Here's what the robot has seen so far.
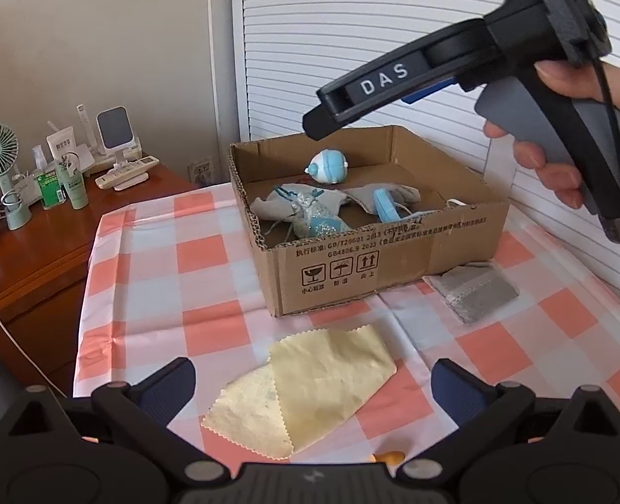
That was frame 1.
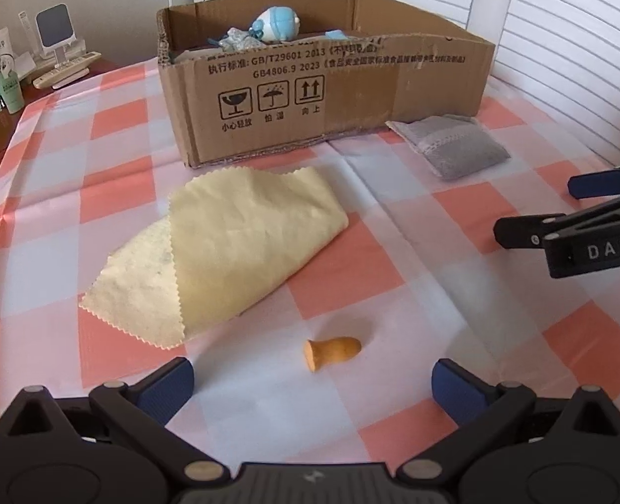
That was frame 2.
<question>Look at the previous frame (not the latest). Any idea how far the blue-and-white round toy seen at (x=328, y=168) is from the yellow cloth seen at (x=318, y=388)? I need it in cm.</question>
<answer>Around 28.4 cm</answer>
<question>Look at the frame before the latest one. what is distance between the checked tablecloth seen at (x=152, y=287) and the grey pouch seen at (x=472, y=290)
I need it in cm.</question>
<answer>Around 30.6 cm</answer>
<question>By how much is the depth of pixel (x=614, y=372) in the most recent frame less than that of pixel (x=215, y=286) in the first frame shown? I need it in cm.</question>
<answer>20.7 cm</answer>
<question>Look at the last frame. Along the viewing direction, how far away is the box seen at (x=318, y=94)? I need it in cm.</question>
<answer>Around 22.2 cm</answer>
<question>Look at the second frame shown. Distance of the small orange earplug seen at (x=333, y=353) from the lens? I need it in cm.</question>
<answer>Around 14.7 cm</answer>
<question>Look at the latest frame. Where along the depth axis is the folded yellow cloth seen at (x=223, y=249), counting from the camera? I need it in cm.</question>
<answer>Around 17.3 cm</answer>
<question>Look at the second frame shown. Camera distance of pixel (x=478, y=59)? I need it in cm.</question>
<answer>Around 24.0 cm</answer>
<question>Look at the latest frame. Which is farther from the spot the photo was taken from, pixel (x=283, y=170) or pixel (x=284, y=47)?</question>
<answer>Pixel (x=283, y=170)</answer>
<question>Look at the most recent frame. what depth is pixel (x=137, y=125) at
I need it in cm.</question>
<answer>Around 27.6 cm</answer>
